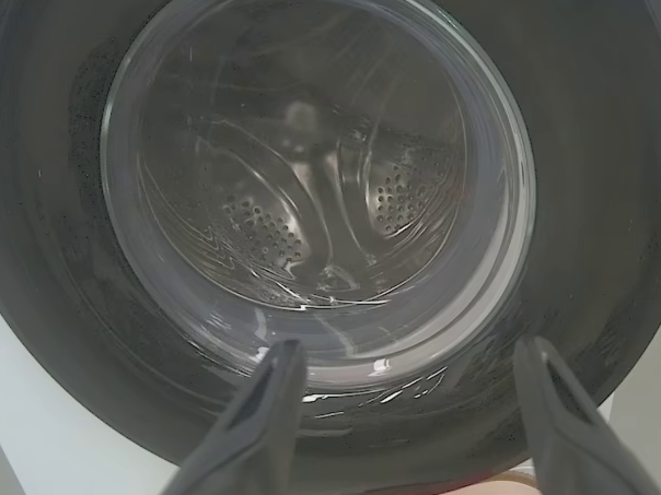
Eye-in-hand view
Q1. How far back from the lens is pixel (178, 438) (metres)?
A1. 0.442 m.

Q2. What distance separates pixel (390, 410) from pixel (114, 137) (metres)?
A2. 0.291 m.

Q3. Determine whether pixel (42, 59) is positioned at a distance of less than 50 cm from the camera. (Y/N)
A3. Y.

